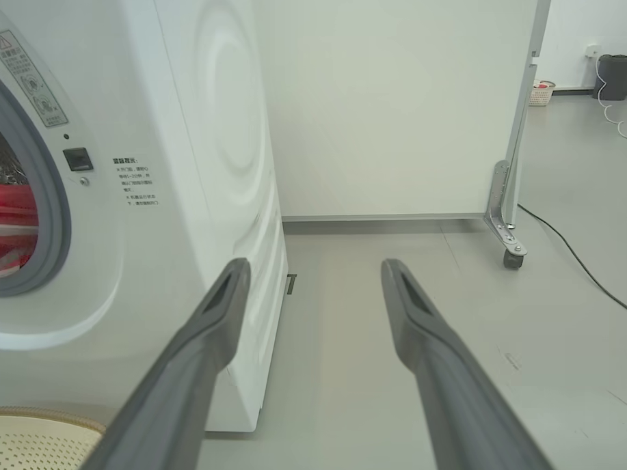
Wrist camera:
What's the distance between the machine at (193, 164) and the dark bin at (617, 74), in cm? Looks like 335.5 cm.
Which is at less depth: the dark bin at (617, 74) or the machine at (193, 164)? The machine is in front.
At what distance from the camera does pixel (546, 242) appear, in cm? I'd estimate 98.0 cm.
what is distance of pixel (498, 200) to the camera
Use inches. The camera is 37.9 in from pixel (498, 200).
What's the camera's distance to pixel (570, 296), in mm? Approximately 779 mm.
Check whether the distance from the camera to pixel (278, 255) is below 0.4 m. Nope
